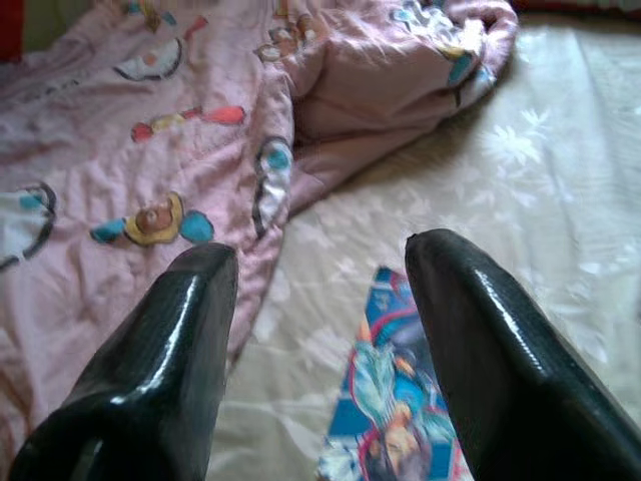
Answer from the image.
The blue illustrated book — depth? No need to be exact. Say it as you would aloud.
Thirty-three centimetres.
